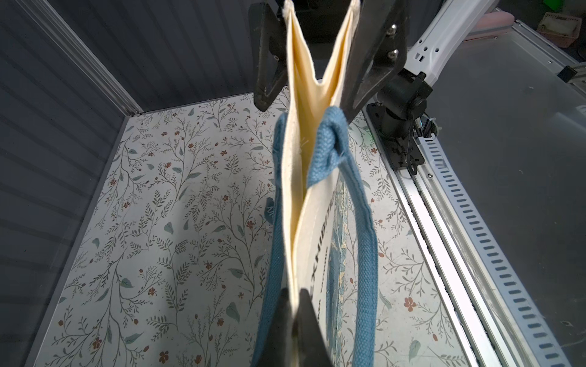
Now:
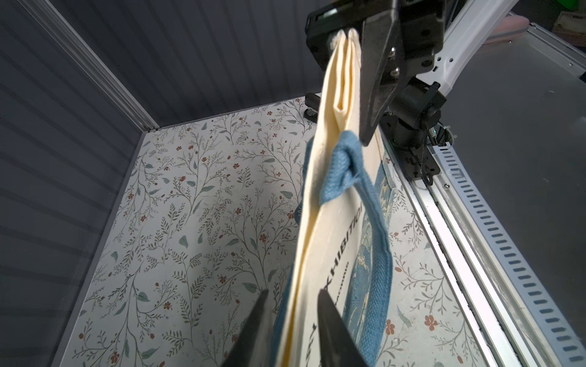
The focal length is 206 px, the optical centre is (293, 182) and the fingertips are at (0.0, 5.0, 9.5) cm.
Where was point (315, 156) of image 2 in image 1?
[289, 131]
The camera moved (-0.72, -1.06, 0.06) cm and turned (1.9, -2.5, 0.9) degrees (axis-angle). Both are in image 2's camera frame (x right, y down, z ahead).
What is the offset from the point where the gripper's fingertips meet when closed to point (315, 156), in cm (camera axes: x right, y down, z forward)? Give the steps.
In image 1: (289, 131)
Lens distortion: small, but non-square pixels can throw off triangulation
Depth by eye ≈ 10.2 cm
Right of the camera = (x - centre x) * depth / focal length = (315 - 293) * 10.2 / 206 = 1.1 cm
Down from the camera = (y - centre y) * depth / focal length = (156 - 182) * 10.2 / 206 = -1.3 cm
From the fingertips = (right, down, depth) - fingertips = (1.1, -1.3, 10.2) - (0.0, 5.0, 9.5) = (1.1, -6.3, 0.7) cm
Between the fingers? no
